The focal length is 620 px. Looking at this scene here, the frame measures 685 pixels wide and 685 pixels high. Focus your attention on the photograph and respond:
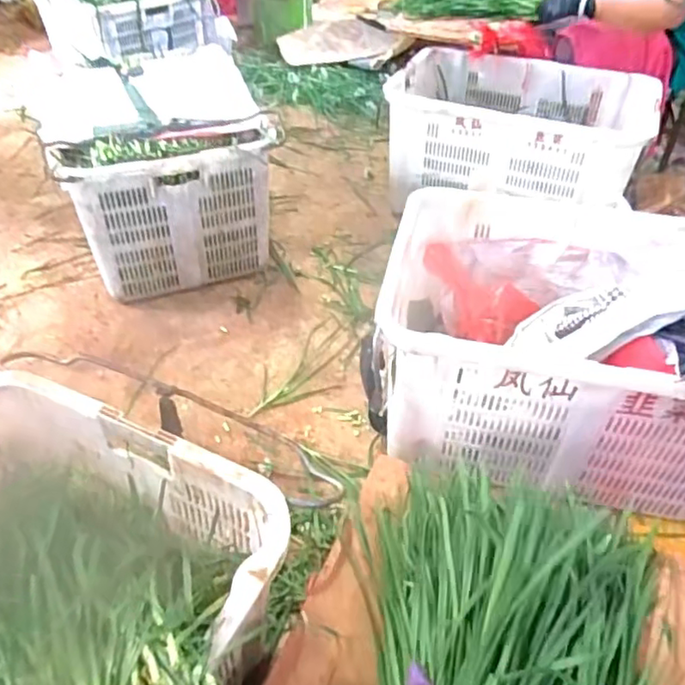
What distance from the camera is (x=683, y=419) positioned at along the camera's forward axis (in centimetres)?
88.9

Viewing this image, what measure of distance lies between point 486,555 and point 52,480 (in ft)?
1.841

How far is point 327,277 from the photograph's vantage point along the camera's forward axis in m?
1.592

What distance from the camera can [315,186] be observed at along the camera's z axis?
1.965 meters

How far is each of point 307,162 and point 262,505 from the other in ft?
5.336

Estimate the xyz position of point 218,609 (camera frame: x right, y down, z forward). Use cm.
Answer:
(-11.6, 25.0, 57.7)

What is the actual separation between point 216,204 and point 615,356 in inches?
35.59

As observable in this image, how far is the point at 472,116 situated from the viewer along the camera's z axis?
62.19 inches

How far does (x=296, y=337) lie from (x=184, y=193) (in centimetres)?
39.7

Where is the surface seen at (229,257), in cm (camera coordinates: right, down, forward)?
(-27.3, -20.6, 149.3)

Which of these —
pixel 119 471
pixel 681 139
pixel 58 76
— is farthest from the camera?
pixel 681 139

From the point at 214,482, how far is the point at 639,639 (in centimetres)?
47.6

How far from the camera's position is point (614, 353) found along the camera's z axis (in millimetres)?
894

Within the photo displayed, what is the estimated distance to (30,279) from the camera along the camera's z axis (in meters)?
1.516

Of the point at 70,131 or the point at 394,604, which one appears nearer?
the point at 394,604

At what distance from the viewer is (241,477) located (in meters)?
0.687

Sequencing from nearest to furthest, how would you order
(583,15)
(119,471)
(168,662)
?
(168,662)
(119,471)
(583,15)

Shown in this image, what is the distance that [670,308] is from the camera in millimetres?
912

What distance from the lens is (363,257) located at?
1.692 meters

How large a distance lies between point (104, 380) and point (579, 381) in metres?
0.925

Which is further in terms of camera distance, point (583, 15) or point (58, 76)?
point (583, 15)

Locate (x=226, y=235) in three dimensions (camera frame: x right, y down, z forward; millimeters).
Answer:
(-273, -253, 1448)

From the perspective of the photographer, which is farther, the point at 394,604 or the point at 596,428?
the point at 596,428
